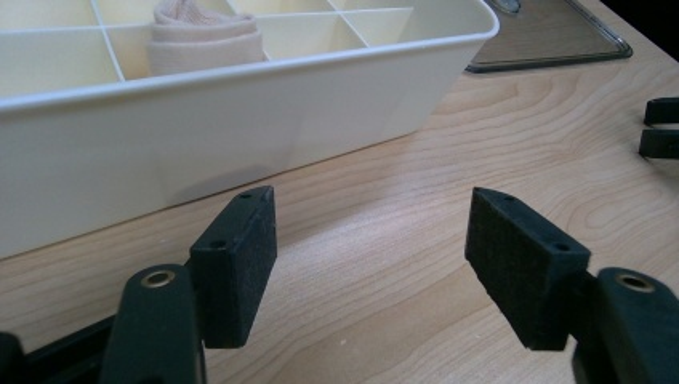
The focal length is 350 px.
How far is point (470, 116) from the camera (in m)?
0.256
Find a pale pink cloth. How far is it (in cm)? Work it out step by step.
Pixel: (204, 39)
Endpoints: (153, 39), (255, 25)
Apparent size = √((255 − 153)² + (39 − 25)²) = 103 px
Physical size ≈ 3.9 cm
Distance from the camera = focal length × physical size / apparent size = 350 × 3.9 / 103 = 13.3 cm
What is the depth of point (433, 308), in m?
0.164
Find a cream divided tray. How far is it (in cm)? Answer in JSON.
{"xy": [125, 143], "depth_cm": 10.5}
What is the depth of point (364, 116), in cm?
16.9
